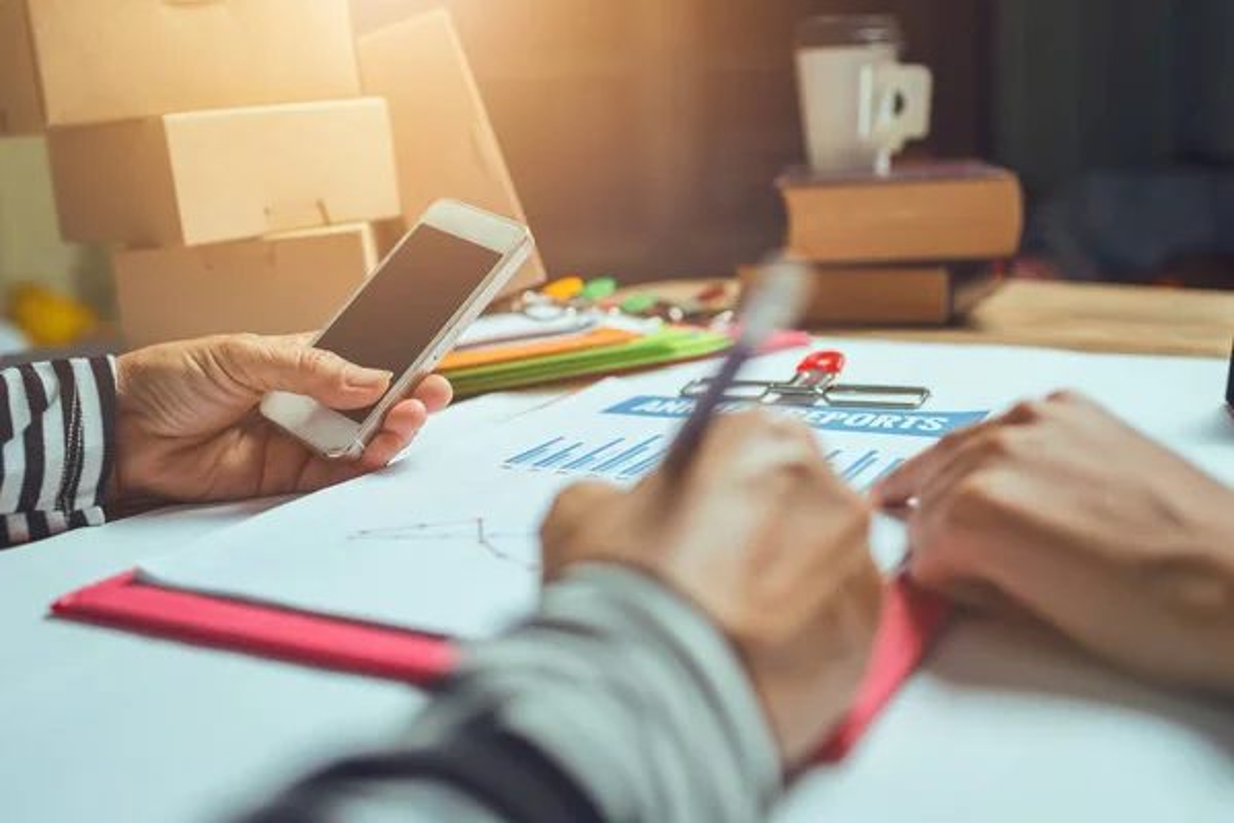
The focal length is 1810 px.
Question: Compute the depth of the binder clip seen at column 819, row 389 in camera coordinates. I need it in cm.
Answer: 85.4

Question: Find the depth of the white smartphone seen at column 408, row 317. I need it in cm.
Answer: 81.1

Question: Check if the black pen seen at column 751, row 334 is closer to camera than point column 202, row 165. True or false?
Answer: True.

